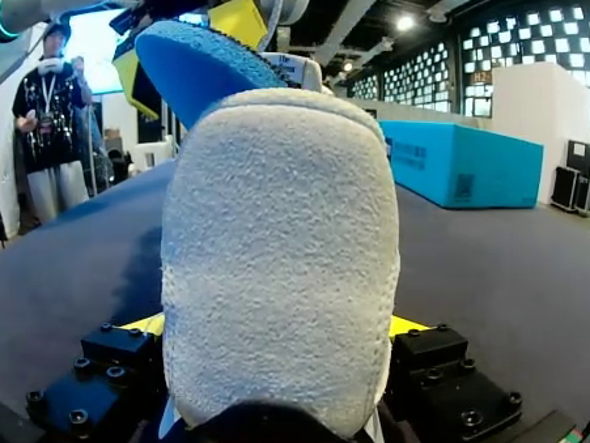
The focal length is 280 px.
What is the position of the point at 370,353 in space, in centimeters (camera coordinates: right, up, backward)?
(1.8, -3.0, -5.7)

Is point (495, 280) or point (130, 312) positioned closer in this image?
point (130, 312)

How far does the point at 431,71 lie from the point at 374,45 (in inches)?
69.54

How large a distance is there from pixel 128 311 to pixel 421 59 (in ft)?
26.861

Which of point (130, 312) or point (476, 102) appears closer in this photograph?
point (130, 312)

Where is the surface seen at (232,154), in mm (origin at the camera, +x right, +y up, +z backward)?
(-14, 15, -61)

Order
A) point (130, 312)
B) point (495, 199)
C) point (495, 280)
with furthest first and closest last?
point (495, 199), point (495, 280), point (130, 312)

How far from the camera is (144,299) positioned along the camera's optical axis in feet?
0.571

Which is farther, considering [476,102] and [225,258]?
[476,102]

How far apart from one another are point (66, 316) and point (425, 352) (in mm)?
214

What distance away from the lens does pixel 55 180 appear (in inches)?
42.25

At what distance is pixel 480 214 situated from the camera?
0.387 meters

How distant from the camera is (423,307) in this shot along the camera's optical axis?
18.0 centimetres

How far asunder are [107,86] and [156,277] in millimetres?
1875

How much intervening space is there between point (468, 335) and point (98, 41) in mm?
2232

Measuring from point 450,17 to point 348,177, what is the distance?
7852 mm

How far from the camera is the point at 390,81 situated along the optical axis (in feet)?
22.506

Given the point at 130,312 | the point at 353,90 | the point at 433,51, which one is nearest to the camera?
the point at 130,312

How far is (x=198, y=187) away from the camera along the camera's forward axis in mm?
61

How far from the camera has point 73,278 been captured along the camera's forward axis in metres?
0.182

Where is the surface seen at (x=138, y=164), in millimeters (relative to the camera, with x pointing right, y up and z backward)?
(-2529, 922, -3863)

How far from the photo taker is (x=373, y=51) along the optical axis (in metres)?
6.475

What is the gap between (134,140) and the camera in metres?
3.902
